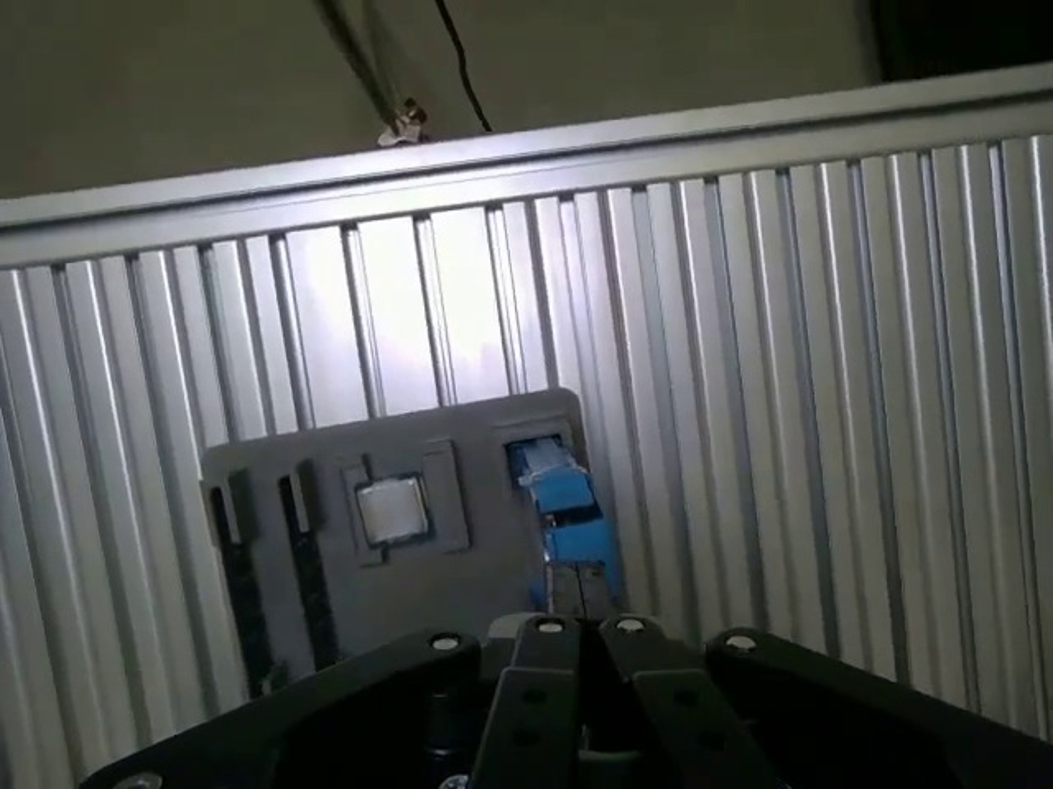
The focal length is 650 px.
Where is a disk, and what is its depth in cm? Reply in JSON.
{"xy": [568, 502], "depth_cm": 19.8}
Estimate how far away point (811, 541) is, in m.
0.366
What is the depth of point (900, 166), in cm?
35.4
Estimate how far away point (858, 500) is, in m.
0.366
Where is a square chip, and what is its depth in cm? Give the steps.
Pixel: (392, 512)
Edge pixels: (360, 517), (425, 504)
Size in the image = sqrt((425 - 360)^2 + (517 - 504)^2) = 66 px
Actual size ≈ 3.5 cm
Depth = focal length * actual size / size in the image = 650 * 3.5 / 66 = 34.5 cm
